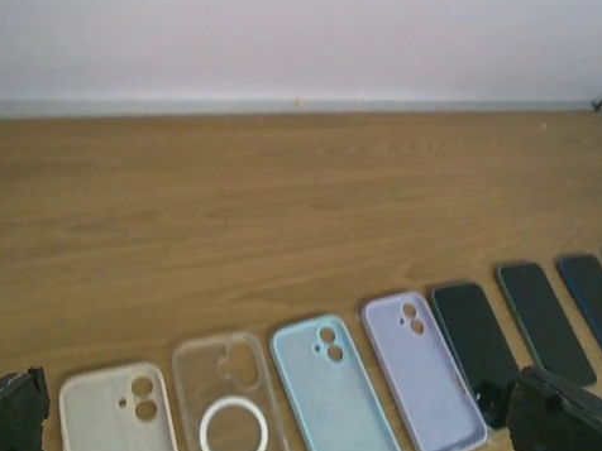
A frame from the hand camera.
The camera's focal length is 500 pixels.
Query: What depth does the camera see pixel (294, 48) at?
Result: 54.6 cm, roughly.
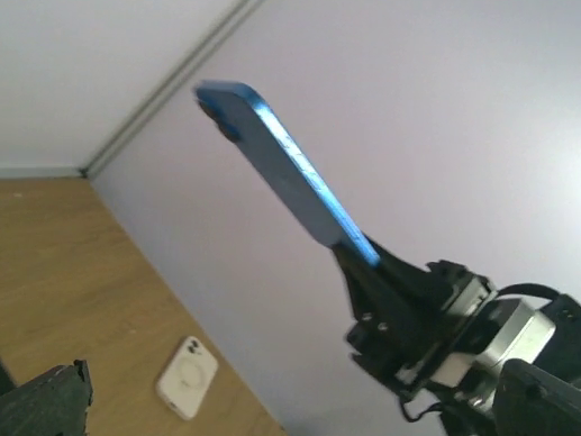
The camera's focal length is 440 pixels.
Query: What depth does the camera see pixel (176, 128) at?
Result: 86.4 cm, roughly.
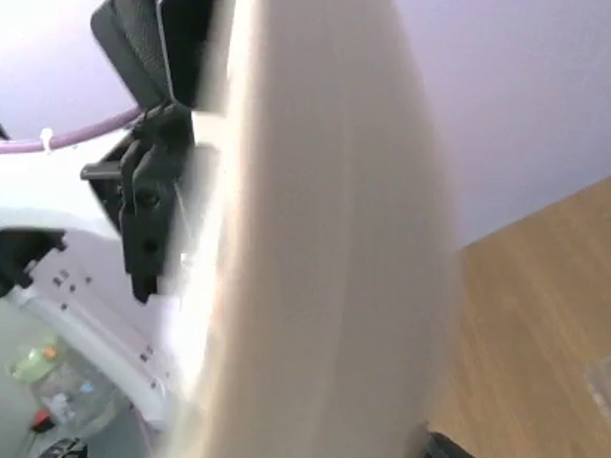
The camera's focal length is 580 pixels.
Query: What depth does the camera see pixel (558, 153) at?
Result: 77.3 cm, roughly.
